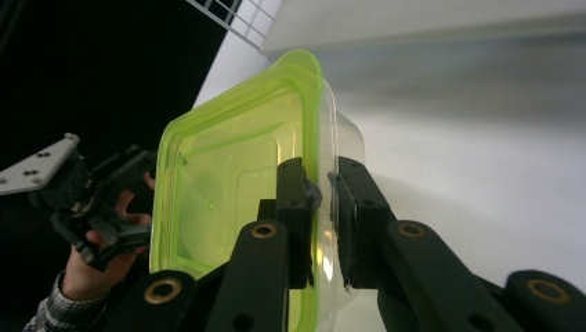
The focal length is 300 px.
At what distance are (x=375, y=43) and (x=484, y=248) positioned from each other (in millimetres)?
153

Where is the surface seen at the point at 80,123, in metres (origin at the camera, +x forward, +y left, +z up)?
(0.970, 0.688, 0.136)

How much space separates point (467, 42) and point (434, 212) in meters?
0.100

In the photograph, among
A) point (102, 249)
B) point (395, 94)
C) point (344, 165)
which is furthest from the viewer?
point (102, 249)

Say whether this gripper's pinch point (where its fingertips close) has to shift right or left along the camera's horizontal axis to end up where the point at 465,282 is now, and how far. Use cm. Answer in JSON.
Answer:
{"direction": "right", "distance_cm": 2.2}

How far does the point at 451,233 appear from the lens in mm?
147

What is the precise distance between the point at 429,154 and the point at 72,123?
112.0 centimetres

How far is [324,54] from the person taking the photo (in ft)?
0.909

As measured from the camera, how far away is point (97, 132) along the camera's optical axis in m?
1.000

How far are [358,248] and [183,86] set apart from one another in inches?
44.77

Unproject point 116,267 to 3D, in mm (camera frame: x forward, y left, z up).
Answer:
(344, 202, -117)

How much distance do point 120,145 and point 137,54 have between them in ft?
1.040

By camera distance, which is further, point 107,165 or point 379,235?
point 107,165

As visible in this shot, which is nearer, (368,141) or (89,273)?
(368,141)

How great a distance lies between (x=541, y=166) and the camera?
0.421 ft

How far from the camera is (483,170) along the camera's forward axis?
0.476ft

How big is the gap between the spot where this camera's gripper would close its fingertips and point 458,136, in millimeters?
95

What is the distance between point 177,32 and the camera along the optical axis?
103.8cm

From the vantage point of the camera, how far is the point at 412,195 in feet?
0.555

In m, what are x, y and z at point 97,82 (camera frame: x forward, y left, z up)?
(0.963, 0.629, 0.269)

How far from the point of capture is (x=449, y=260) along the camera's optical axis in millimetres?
60

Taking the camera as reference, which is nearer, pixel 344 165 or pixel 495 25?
pixel 344 165

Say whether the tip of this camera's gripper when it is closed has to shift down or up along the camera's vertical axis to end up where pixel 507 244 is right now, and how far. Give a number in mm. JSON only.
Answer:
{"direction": "down", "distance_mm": 27}

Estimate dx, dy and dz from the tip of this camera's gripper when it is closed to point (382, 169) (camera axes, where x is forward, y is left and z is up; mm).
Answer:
(78, -48, 4)

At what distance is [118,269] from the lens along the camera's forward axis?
347mm

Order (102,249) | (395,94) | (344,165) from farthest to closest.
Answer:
(102,249), (395,94), (344,165)

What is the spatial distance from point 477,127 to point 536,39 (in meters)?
0.049
